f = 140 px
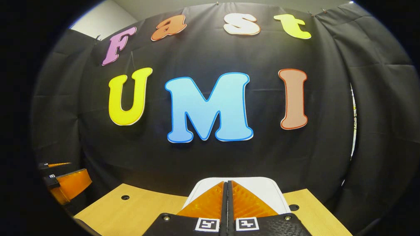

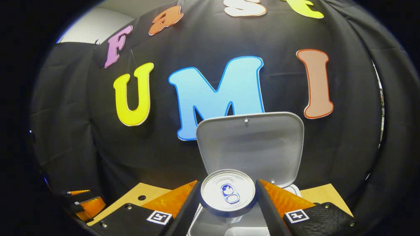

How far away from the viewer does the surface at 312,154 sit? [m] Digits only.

0.399

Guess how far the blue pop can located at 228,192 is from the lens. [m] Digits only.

0.115

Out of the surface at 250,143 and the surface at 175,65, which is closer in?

surface at 250,143

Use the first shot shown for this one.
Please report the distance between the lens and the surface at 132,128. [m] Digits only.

0.560

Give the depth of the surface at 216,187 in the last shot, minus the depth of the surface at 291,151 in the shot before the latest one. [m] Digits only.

-0.382

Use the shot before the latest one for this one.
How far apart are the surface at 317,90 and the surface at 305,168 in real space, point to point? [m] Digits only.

0.442

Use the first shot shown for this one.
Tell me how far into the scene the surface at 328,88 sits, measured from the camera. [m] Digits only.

0.432

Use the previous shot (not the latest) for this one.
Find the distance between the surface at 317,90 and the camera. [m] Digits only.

0.461

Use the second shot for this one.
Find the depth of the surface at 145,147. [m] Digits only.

0.564

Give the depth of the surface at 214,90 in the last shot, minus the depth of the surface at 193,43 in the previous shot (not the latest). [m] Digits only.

-0.096

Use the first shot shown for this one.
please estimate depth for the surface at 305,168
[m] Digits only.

0.495

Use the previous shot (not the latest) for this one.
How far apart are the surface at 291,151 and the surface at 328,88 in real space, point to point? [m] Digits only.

0.402

